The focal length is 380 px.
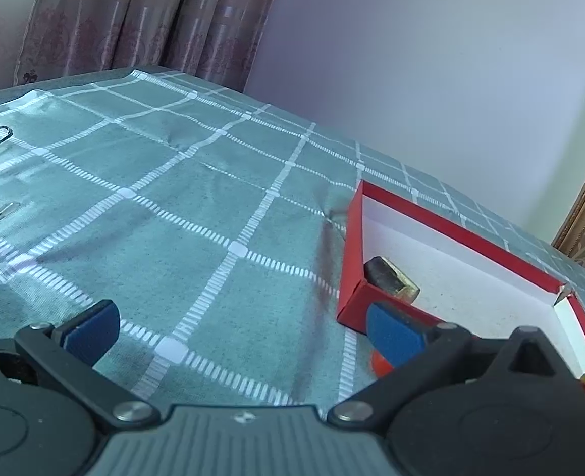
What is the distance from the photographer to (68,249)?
0.182 metres

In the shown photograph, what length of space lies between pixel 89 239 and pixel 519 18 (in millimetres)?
1284

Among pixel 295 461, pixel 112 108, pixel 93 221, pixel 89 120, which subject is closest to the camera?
pixel 295 461

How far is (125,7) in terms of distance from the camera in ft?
2.238

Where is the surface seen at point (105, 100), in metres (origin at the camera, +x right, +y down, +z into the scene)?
(-0.219, -0.162, 0.385)

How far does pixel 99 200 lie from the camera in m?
0.229

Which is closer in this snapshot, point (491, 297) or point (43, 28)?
point (491, 297)

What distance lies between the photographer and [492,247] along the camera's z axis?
38.6cm

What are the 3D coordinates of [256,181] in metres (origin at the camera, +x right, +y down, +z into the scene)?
(-0.034, -0.054, 0.354)

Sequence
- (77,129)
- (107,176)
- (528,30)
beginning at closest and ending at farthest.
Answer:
(107,176)
(77,129)
(528,30)

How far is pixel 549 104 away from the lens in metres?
0.932

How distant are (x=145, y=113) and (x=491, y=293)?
43.4 cm

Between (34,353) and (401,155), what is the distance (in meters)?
1.230

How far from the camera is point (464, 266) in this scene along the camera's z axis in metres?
0.380

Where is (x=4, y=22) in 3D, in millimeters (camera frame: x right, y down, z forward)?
(-610, -462, 534)

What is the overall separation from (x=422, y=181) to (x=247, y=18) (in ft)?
3.062

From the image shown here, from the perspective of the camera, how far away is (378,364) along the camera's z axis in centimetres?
19.8

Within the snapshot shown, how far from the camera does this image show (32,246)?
0.169 meters

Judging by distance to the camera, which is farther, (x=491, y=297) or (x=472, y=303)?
(x=491, y=297)

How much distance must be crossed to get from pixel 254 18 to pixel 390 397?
137.2 centimetres

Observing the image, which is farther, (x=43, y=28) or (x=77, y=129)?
(x=43, y=28)

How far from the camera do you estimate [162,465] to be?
0.048 metres

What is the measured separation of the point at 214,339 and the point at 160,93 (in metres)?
0.430
